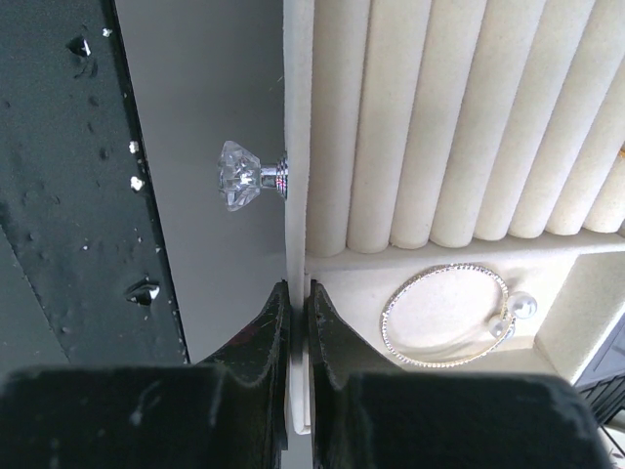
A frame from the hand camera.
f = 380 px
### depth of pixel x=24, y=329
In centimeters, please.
19.7 centimeters

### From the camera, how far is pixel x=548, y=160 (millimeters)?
167 millimeters

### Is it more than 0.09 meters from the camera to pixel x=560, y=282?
yes

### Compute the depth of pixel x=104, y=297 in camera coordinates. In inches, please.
7.9 inches

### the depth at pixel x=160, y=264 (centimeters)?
20.2 centimeters

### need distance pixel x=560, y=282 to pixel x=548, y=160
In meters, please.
0.084 meters

